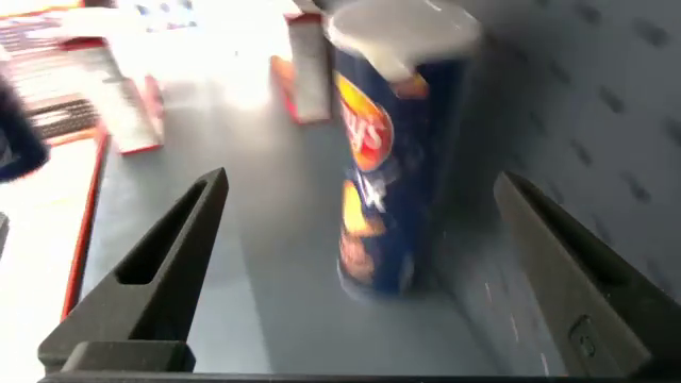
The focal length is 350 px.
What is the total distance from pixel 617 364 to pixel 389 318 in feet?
0.746

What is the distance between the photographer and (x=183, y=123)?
1.588 ft

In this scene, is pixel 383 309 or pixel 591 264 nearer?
pixel 591 264

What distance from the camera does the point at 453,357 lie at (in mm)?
260

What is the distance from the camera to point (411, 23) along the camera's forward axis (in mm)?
169

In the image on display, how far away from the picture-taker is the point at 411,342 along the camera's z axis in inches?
10.60

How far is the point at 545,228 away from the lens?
0.305 feet

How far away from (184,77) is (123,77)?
0.229 meters

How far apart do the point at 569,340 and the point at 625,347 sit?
0.059 ft

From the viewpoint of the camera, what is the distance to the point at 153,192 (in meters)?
0.393

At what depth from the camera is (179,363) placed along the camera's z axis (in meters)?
0.062

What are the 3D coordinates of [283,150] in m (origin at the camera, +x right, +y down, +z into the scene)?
(-0.069, -0.052, 0.441)

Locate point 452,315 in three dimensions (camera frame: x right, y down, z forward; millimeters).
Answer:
(94, 102, 284)

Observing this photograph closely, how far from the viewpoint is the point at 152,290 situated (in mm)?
75

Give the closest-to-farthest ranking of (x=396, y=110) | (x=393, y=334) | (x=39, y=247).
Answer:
(x=396, y=110)
(x=393, y=334)
(x=39, y=247)

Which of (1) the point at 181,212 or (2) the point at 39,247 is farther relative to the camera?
(2) the point at 39,247

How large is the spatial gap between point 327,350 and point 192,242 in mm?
207

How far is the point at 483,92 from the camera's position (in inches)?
8.47

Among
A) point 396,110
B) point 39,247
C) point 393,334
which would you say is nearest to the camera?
point 396,110

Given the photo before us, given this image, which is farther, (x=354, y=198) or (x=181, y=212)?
(x=354, y=198)

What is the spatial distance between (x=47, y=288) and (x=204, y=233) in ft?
1.016

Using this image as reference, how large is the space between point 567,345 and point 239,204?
338 millimetres

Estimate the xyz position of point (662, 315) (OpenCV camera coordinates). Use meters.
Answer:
(0.065, 0.025, 0.069)
